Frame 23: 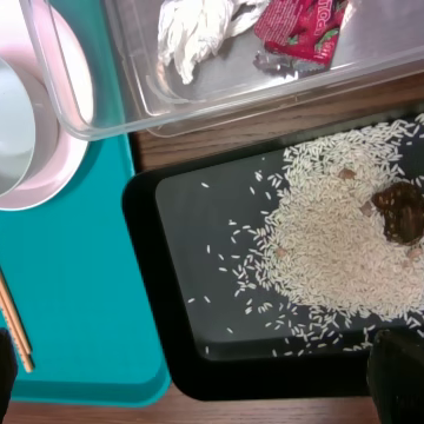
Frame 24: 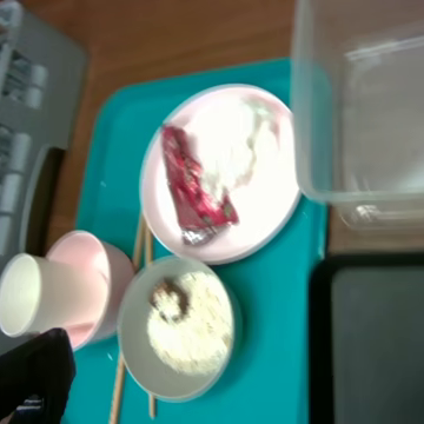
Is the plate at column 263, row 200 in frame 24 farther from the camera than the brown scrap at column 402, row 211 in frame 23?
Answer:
yes
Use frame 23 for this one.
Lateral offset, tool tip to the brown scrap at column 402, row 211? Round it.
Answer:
right 14 centimetres
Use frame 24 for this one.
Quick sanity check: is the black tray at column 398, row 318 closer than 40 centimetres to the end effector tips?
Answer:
yes
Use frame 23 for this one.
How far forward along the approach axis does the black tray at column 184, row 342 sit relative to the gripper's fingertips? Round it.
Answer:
18 centimetres
